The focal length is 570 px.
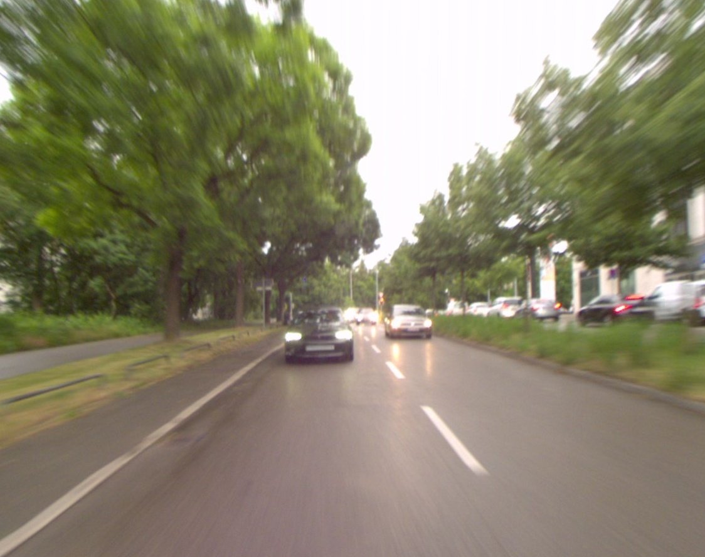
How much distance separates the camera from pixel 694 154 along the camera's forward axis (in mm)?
8843

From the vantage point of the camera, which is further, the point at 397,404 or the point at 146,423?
the point at 397,404

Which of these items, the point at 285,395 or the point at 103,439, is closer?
the point at 103,439

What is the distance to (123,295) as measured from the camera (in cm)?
3000

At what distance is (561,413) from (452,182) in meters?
19.7

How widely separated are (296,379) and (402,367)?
2780 millimetres

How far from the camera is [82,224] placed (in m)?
21.1

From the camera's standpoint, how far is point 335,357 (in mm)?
14099

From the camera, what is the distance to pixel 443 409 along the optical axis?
8.50 m

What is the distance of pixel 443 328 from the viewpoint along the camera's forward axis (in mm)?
25937

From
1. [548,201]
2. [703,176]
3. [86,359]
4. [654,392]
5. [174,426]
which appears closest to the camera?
[174,426]

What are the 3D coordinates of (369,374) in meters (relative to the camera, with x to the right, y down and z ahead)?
(0.36, 2.13, 12.55)

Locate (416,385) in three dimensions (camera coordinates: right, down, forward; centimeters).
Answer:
(118, 202, 1070)

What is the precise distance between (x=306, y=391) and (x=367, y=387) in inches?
45.0

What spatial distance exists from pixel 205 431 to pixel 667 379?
22.2 feet

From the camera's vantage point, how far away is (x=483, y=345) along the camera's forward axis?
58.6 feet

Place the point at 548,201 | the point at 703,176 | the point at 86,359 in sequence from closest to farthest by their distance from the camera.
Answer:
1. the point at 703,176
2. the point at 86,359
3. the point at 548,201

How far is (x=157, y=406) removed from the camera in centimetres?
905

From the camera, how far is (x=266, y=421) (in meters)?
7.99

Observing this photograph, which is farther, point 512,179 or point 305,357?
point 512,179

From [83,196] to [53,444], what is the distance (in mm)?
14620

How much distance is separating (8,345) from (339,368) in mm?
9686

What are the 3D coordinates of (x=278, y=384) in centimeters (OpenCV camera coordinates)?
(-153, 218, 1149)
